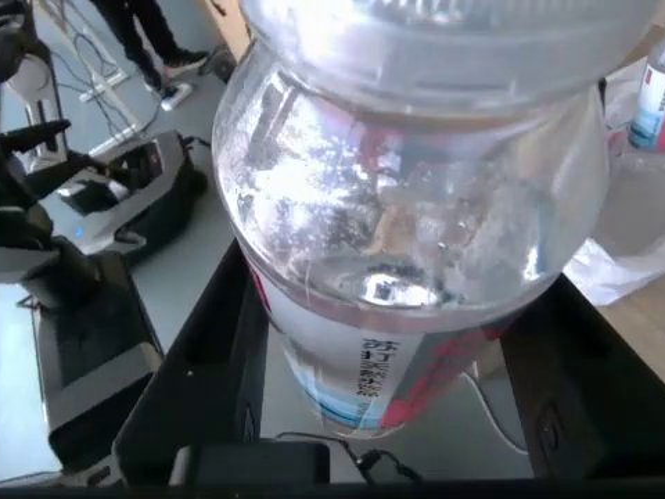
Query: What depth does the camera see the spot at pixel column 178, row 74 at?
Result: From the lens, the spot at pixel column 178, row 74 is about 92.5 inches away.
Query: How far apart, point to point, are the spot at pixel column 178, row 74 and the spot at pixel column 516, row 448?
Result: The spot at pixel column 178, row 74 and the spot at pixel column 516, row 448 are 89.3 inches apart.
Query: Report the depth value at the spot at pixel column 86, row 284.
Result: From the viewpoint of this photo, the spot at pixel column 86, row 284 is 23.4 inches away.
Query: how about the spot at pixel column 32, row 453, is it farther than 80 inches from the camera
Result: no
